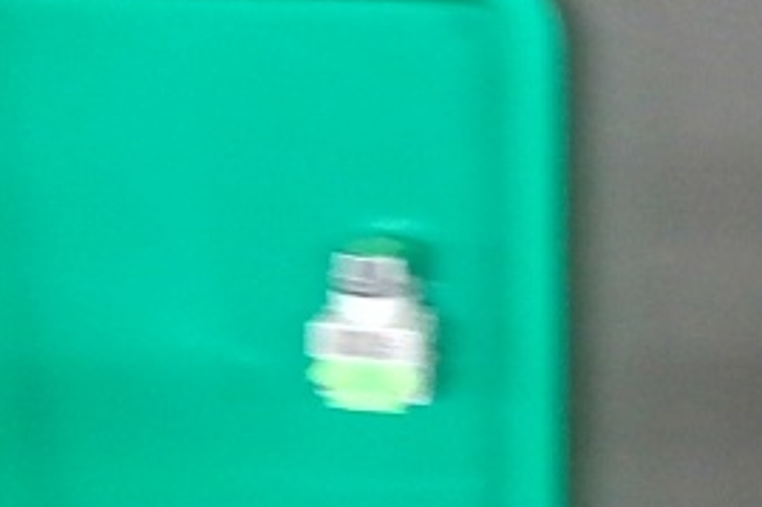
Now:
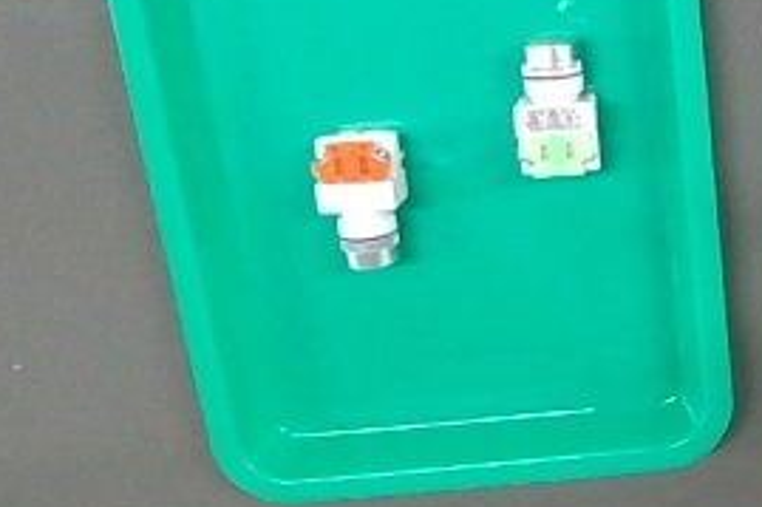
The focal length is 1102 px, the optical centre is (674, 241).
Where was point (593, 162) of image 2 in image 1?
[413, 397]
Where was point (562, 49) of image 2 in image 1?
[383, 262]
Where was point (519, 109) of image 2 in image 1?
[324, 327]
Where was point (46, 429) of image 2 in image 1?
out of view
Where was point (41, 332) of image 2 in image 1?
out of view
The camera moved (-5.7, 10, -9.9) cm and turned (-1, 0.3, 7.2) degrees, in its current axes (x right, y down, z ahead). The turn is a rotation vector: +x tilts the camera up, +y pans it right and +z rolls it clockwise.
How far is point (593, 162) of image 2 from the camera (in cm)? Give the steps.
Match in image 1: (413, 397)
Lens distortion: small
With the camera's turn undone = (413, 397) rotated by (1, -0.3, -7.2) degrees = (428, 409)
Parallax in y = 409 − 162 = 247 px
Pixels from centre = 409 − 241 = 168 px
Depth = (focal length × move down − pixels from centre × move ahead) ÷ parallax = (1102 × 10 − 168 × (-9.9)) ÷ 247 = (11020 − (-1663.2)) ÷ 247 = 12683.2 ÷ 247 = 51.3 cm
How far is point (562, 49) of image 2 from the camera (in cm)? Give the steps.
Match in image 1: (383, 262)
Lens distortion: small
With the camera's turn undone = (383, 262) rotated by (1, -0.3, -7.2) degrees = (381, 280)
Parallax in y = 280 − 49 = 231 px
Pixels from centre = 280 − 241 = 39 px
Depth = (focal length × move down − pixels from centre × move ahead) ÷ parallax = (1102 × 10 − 39 × (-9.9)) ÷ 231 = (11020 − (-386.1)) ÷ 231 = 11406.1 ÷ 231 = 49.4 cm
